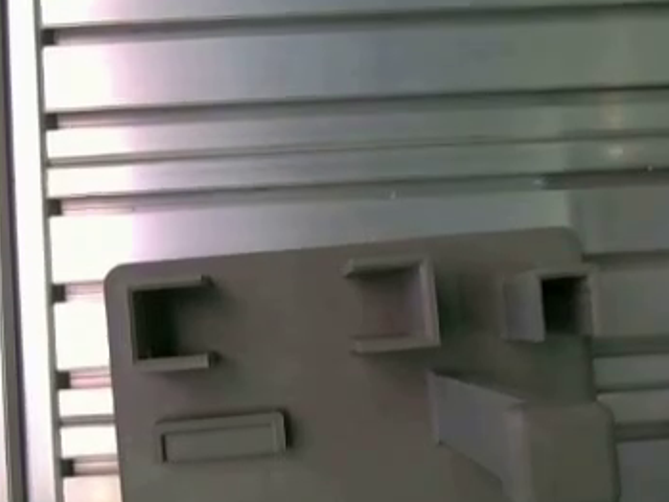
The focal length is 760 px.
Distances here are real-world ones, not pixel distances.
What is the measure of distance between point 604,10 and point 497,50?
0.056 meters

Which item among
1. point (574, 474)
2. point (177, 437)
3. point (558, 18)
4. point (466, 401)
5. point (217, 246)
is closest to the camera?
point (574, 474)

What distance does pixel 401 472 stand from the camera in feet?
1.114

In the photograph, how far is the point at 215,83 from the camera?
35.5 centimetres

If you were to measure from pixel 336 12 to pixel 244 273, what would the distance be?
0.427 feet

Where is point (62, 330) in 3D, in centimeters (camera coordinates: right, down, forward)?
(-12.5, 3.6, 34.0)

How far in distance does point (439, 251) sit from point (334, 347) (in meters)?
0.065

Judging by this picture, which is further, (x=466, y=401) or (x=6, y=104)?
(x=6, y=104)

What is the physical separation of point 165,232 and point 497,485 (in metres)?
0.190

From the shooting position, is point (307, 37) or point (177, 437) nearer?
point (177, 437)

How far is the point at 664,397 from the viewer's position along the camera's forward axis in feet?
1.185

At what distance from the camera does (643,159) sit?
1.212ft

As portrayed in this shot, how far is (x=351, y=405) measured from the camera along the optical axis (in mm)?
340

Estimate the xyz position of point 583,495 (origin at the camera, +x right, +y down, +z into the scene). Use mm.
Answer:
(67, 66, 205)

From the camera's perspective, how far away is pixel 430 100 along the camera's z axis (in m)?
0.363

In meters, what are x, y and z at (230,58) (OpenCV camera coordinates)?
(-0.049, -0.090, 0.357)

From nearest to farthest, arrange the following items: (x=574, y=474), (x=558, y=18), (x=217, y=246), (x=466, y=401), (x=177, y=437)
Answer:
(x=574, y=474), (x=466, y=401), (x=177, y=437), (x=217, y=246), (x=558, y=18)

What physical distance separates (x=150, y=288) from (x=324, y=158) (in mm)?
105

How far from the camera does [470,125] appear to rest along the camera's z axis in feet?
1.193

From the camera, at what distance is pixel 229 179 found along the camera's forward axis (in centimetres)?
35.2

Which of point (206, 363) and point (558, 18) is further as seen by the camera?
point (558, 18)

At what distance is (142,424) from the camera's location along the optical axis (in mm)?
332

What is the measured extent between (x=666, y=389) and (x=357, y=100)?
198 millimetres
